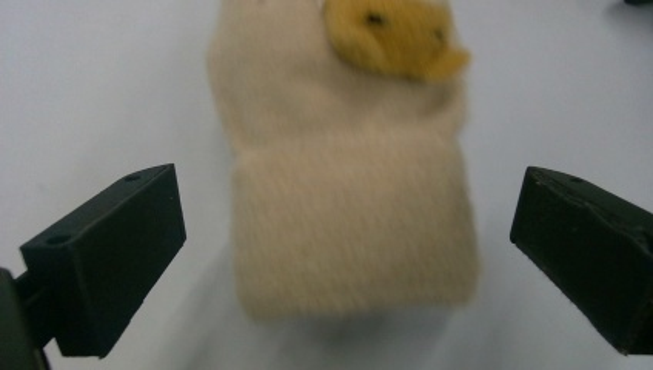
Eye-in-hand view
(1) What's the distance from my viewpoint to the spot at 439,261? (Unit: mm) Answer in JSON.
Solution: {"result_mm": 96}
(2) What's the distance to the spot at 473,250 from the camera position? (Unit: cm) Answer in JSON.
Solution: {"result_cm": 9.9}
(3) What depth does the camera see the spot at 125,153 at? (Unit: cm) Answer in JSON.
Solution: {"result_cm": 14.1}
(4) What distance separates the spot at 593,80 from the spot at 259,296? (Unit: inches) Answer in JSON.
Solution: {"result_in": 7.1}
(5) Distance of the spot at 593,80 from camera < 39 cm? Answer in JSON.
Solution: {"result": true}
